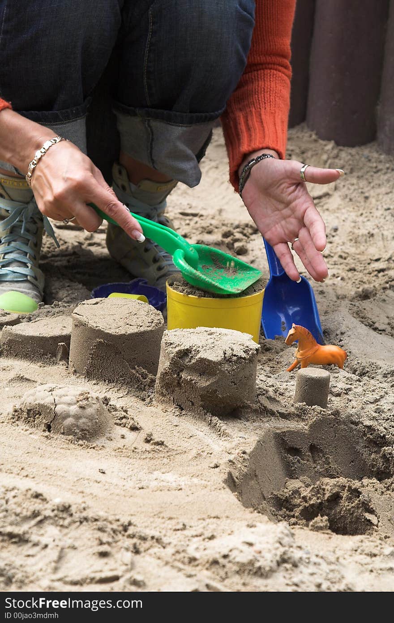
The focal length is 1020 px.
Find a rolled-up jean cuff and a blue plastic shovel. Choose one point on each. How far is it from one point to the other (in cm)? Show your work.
Rolled-up jean cuff: at (166, 140), depth ≈ 133.5 cm
Blue plastic shovel: at (287, 303), depth ≈ 134.3 cm
Gap in the image plane ≈ 26.5 cm
Depth gap = 134.3 − 133.5 = 0.8 cm
Straight-line distance = √(gap in the image plane² + depth gap²) = √(26.5² + 0.8²) = 26.5 cm
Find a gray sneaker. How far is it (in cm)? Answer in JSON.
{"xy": [147, 249], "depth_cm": 144.9}
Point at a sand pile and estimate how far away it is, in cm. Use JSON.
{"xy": [206, 369], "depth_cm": 107.8}
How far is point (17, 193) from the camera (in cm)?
138.7
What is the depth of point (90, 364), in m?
1.144
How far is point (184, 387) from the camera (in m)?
1.097
